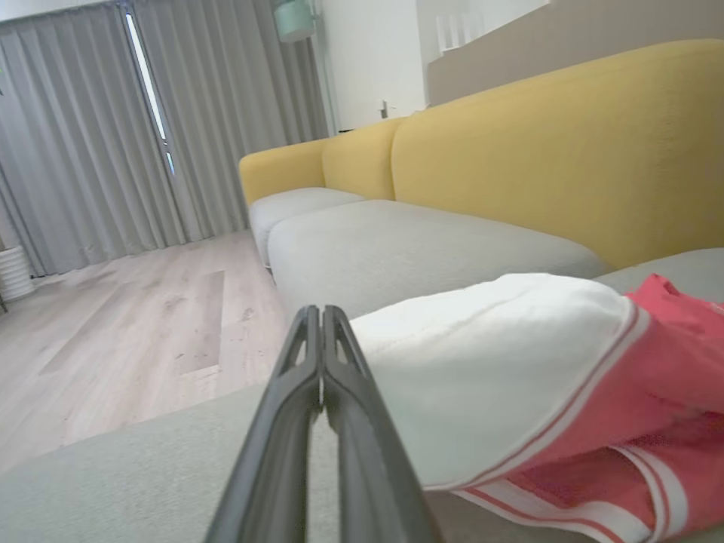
distance camera to the spot at <563, 431> (cm) ... 15
distance from camera to the spot at <372, 57> (cm) ... 224
the spot at <683, 351> compared to the spot at <60, 152>, nearer ... spot at <683, 351>
Euclidean distance the spot at <372, 57> to the spot at <44, 293> (cm) ... 273
the spot at <225, 39> depth (cm) ... 305
